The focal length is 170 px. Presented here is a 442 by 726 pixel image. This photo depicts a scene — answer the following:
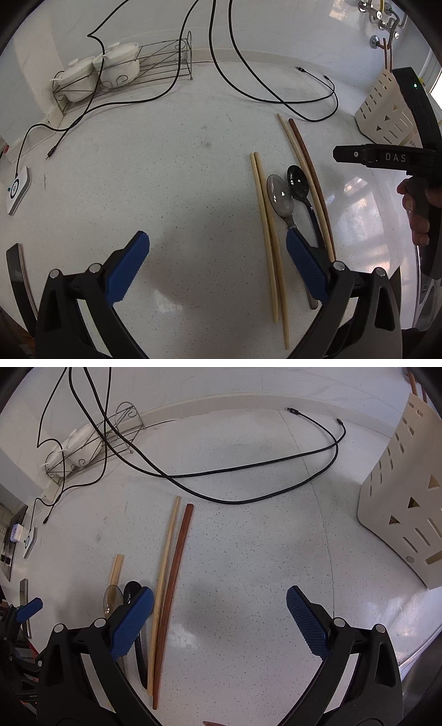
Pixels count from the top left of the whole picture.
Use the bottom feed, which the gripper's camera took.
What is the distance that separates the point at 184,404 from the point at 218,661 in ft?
1.388

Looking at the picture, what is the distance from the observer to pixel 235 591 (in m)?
0.154

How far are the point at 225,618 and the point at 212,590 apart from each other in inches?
1.18

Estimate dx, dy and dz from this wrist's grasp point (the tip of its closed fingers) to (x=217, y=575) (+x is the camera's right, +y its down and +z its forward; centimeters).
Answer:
(-0.3, -0.3, 3.3)

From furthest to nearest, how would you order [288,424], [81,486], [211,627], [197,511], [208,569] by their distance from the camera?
1. [81,486]
2. [288,424]
3. [197,511]
4. [208,569]
5. [211,627]

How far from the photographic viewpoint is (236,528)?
177mm

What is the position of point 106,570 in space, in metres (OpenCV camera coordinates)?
(-0.147, 0.037, 0.184)

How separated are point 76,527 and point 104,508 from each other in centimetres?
8.0

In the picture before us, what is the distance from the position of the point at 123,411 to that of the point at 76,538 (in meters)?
0.292

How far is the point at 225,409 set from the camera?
0.274m

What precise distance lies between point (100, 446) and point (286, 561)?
1.454ft

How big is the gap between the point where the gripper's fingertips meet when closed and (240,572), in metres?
0.036

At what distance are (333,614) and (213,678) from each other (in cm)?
13.2

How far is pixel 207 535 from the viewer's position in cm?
17.9

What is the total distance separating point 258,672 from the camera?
0.121m

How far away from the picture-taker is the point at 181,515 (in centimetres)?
19.3

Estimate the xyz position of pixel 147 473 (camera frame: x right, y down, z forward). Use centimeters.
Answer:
(-10.1, -9.5, 21.0)

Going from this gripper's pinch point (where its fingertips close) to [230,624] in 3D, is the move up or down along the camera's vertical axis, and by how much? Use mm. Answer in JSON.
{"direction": "down", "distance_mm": 39}

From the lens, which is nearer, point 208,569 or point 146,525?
point 208,569

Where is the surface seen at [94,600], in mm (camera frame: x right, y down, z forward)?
(-166, 78, 171)

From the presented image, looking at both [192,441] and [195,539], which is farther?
[192,441]

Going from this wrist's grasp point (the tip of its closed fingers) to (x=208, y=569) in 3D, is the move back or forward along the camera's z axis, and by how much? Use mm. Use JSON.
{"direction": "forward", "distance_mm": 36}

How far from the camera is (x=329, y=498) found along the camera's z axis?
17.2 cm

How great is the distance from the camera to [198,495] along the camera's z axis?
18.2 centimetres

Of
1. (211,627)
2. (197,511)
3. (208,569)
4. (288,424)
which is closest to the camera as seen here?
(211,627)

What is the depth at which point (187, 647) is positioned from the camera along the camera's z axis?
140 millimetres

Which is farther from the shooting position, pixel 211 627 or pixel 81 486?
pixel 81 486
